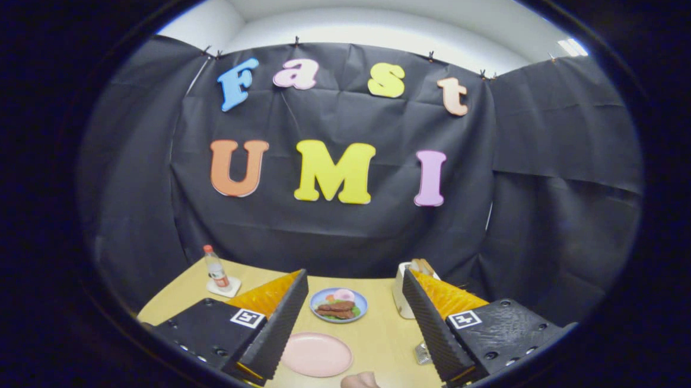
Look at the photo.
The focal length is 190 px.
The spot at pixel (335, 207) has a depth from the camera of 856 millimeters.
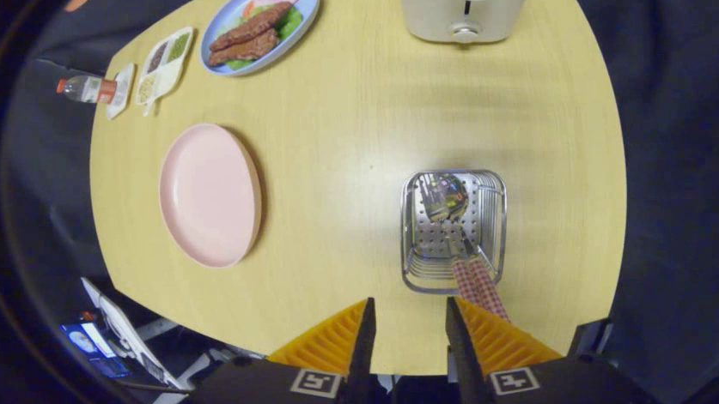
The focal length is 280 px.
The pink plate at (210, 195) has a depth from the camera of 361 millimeters.
